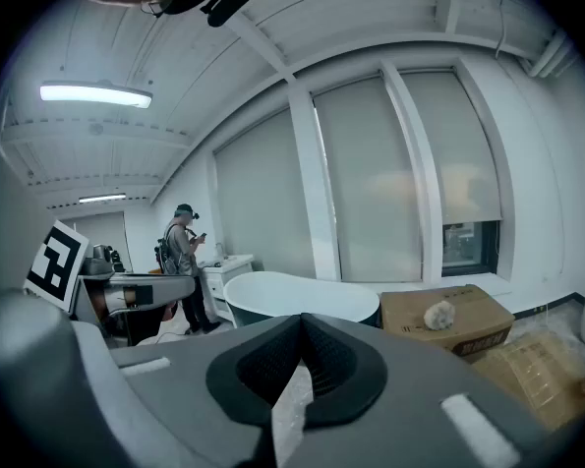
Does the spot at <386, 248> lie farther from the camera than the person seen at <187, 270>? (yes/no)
No

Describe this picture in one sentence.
A wide-angle view from a gripper shows a white room with tall covered windows, a white bathtub, cardboard boxes and a person standing near a white cabinet.

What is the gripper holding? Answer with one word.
Nothing

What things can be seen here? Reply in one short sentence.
There is a bathtub, cardboard boxes, a person, a white cabinet, window shades, ceiling lights and a black-and-white marker.

